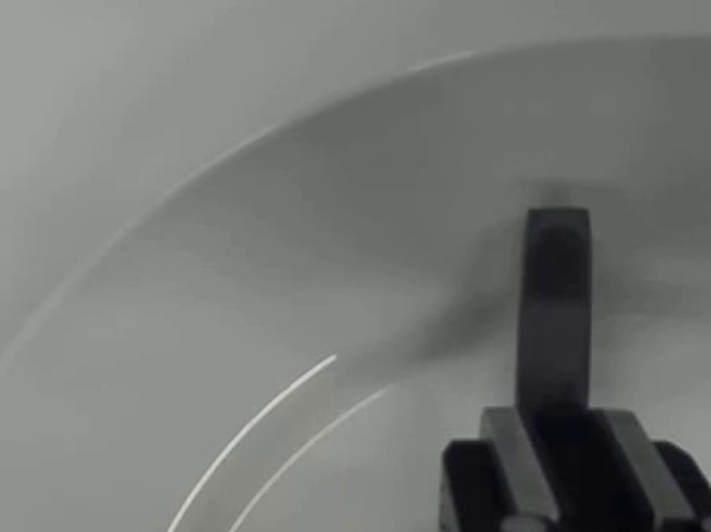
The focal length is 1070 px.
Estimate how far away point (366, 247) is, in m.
0.176
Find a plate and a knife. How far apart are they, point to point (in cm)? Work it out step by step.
Plate: pixel (51, 416), depth ≈ 17.3 cm
Knife: pixel (554, 308), depth ≈ 17.0 cm
Difference in the image plane ≈ 8.2 cm
Depth difference = 17.3 - 17.0 = 0.3 cm
Straight-line distance = sqrt(difference in the image plane^2 + depth difference^2) = sqrt(8.2^2 + 0.3^2) = 8.2 cm
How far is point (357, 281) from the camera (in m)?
0.178
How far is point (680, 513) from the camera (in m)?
0.133
